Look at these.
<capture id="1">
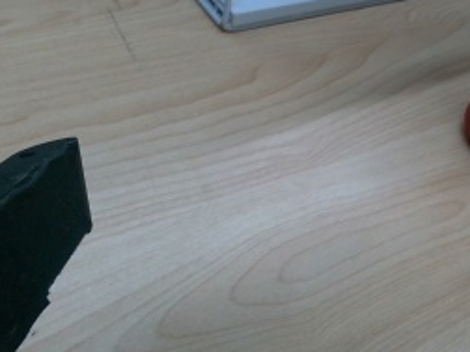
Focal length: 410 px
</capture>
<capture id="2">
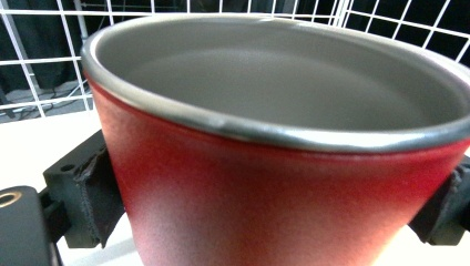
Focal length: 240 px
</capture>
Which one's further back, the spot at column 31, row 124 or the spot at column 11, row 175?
the spot at column 31, row 124

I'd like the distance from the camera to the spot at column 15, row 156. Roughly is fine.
23 centimeters

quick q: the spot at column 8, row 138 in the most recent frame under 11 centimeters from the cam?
no

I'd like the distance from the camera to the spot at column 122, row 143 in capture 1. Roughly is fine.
21 centimeters

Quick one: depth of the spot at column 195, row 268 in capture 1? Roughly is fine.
17 centimeters

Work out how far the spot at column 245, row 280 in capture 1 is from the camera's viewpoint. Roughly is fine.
17 centimeters

